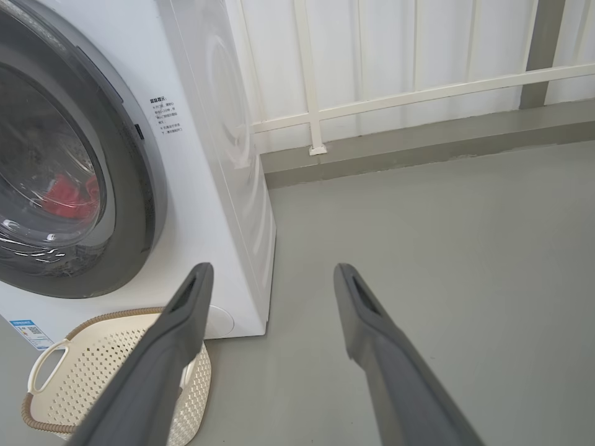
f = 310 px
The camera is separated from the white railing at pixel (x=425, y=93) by 128.9 centimetres.
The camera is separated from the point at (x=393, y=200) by 106.2 centimetres.
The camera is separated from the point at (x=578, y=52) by 121.0 centimetres.
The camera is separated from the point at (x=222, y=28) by 59.1 centimetres.
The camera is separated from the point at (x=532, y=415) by 44.9 centimetres.
